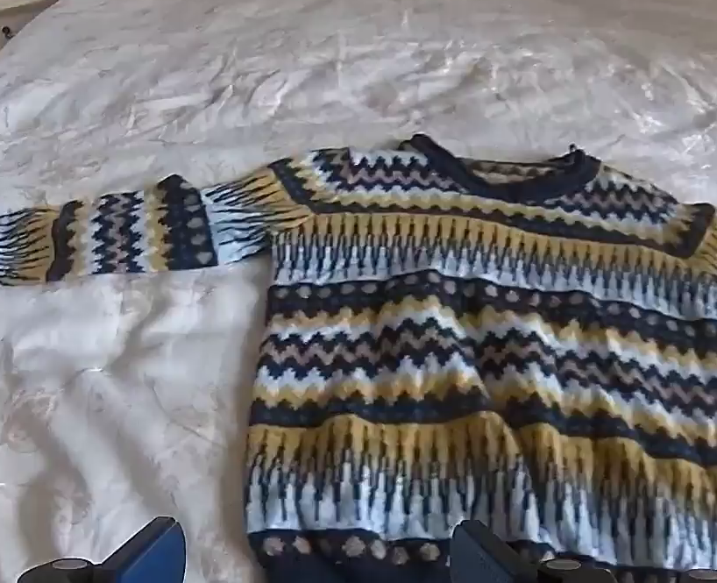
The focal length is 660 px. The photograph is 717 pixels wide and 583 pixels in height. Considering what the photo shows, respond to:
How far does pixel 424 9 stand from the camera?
38.45 inches

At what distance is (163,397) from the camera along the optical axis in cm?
41.0

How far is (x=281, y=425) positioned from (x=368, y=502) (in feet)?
0.258

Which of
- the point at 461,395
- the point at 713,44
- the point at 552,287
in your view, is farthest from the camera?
the point at 713,44

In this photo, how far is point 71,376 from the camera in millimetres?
421

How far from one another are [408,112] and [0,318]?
45.9cm

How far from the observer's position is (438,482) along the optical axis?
1.177 ft

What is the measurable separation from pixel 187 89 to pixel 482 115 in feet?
1.121

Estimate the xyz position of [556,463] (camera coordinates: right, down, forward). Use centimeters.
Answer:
(11.5, 9.6, 35.4)

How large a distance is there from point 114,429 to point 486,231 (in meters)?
0.324

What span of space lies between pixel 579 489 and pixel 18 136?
0.682 m

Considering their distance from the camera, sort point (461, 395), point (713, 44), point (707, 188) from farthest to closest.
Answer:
point (713, 44) → point (707, 188) → point (461, 395)

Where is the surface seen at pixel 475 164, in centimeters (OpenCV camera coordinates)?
(10.7, -11.8, 58.7)

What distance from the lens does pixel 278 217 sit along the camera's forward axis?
1.716 ft

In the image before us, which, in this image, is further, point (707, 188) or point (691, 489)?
point (707, 188)

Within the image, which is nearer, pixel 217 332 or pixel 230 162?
pixel 217 332

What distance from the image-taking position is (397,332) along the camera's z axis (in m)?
0.434

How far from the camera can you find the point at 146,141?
0.648 m

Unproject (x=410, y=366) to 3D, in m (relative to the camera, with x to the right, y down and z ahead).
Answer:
(0.033, 0.047, 0.414)

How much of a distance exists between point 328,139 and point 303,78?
0.163 m

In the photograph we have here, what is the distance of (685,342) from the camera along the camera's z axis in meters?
0.439

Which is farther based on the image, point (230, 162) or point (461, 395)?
point (230, 162)

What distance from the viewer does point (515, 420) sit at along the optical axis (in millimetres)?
385
